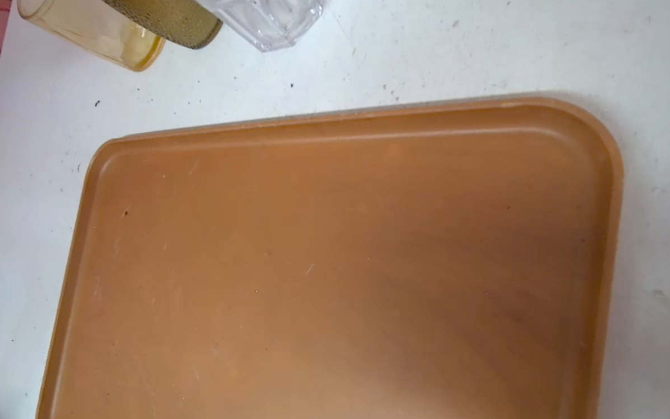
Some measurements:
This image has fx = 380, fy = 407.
**I need to know: is point (413,257) over 100 millimetres from the camera? (yes/no)**
yes

**Tell me the distance between point (518,390) and point (226,381). Use millimeters. Don't use digits.**
one hundred fifty-eight millimetres

**Can you see whether point (184,326) or point (518,390) is farther from the camera?**
point (184,326)

**Distance from camera to point (479,352): does it exceed 300 millimetres? (yes/no)**
no

**How far are point (618,106) and point (479,352) from each other? Use millimeters. Don't use digits.**
one hundred nine millimetres

**How much further from the lens than point (618,106) is point (226,381)? Use millimeters. Don't use digits.**
forty-five millimetres

